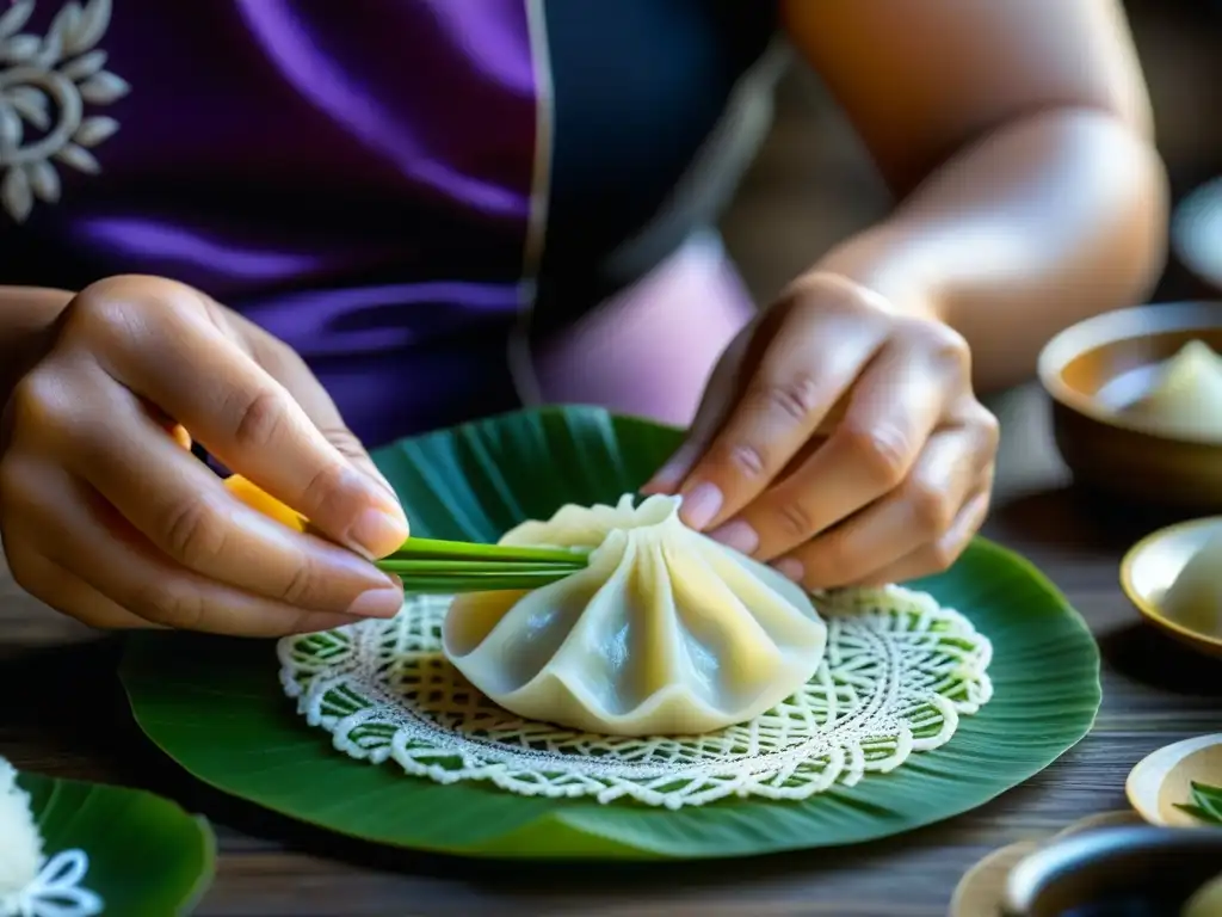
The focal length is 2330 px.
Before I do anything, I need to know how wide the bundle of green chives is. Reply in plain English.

That'd be about 1.0 cm.

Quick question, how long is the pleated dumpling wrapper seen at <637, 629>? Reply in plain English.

Looks like 9.0 cm.

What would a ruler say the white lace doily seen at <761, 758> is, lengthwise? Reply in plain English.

Probably 15.6 cm.

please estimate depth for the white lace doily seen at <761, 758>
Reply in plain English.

I'd say 51.3 cm.

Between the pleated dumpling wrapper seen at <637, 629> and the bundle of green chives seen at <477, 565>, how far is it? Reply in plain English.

Looks like 4.4 cm.

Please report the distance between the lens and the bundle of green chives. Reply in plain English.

Looks like 54.1 cm.

